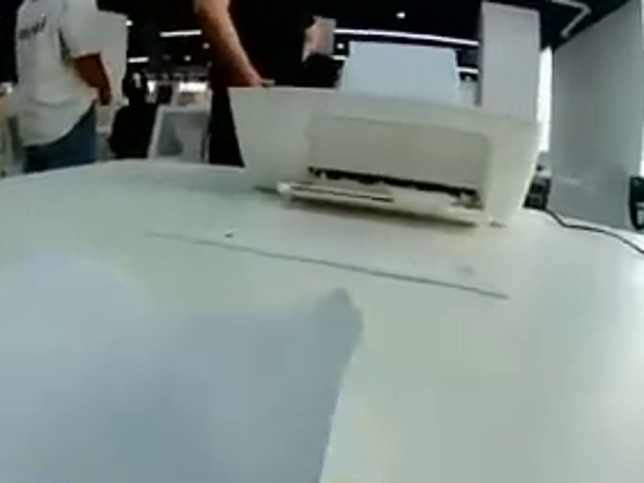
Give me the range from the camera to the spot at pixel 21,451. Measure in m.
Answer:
0.117 m
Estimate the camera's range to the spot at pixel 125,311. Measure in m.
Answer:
0.235 m
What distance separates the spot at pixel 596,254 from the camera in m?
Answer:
0.550 m
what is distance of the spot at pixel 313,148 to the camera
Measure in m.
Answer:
0.667 m
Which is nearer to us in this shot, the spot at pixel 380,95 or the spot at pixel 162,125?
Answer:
The spot at pixel 380,95
